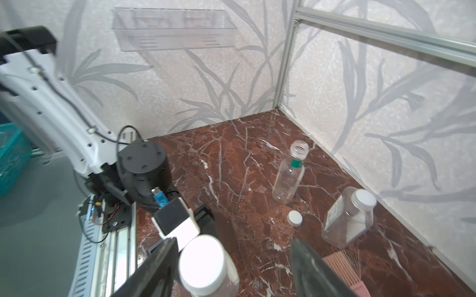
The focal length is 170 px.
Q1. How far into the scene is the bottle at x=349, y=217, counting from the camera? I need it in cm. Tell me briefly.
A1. Its depth is about 36.1 centimetres.

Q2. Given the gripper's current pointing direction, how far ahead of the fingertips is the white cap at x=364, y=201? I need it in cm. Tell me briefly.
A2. Approximately 20.8 centimetres.

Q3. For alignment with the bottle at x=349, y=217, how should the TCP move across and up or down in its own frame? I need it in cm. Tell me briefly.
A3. Shift 25.1 centimetres right and 19.5 centimetres down.

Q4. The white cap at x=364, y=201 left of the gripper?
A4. no

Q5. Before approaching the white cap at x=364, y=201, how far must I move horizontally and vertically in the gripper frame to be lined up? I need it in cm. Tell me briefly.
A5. You'd move 27.4 centimetres right and 15.8 centimetres down.

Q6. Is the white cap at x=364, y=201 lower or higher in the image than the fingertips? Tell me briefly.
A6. The white cap at x=364, y=201 is higher in the image.

